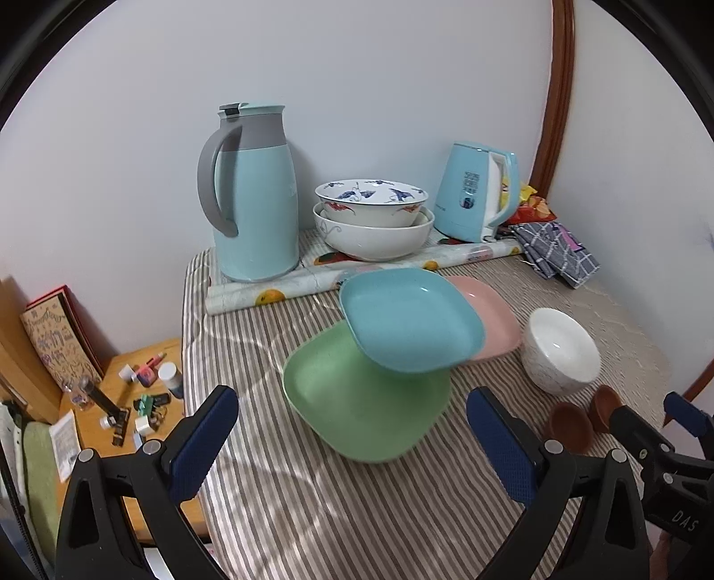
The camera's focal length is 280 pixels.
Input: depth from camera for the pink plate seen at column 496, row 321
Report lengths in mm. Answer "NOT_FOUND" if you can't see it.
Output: I'd say 353 mm.
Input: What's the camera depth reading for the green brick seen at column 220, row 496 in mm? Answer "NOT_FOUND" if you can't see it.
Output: NOT_FOUND
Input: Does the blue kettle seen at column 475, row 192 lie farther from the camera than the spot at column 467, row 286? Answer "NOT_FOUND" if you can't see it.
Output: Yep
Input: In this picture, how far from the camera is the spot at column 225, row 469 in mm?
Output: I'd say 193 mm.
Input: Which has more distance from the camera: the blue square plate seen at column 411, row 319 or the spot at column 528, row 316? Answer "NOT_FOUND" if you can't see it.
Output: I think the spot at column 528, row 316.
